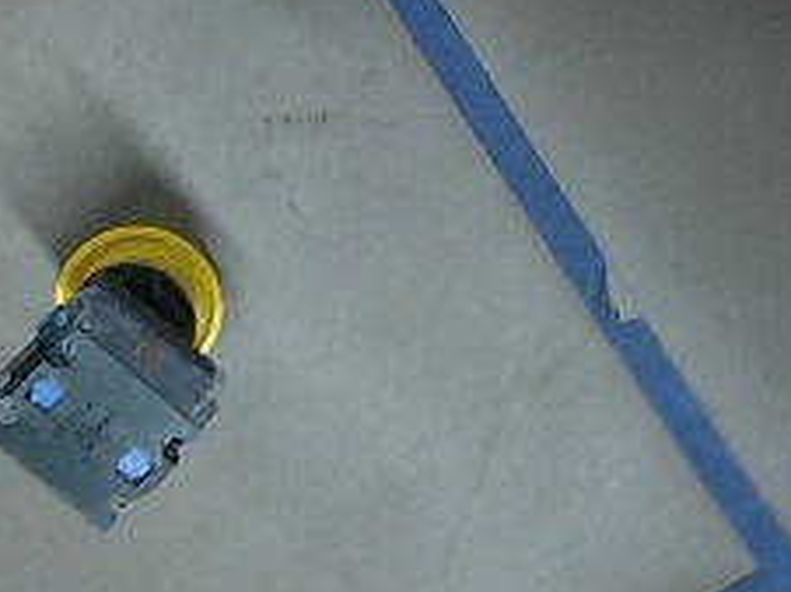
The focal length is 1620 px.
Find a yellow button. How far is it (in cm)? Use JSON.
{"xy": [110, 362], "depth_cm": 30.3}
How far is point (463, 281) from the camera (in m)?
0.377
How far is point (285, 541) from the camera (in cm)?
39.0
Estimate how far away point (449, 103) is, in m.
0.367
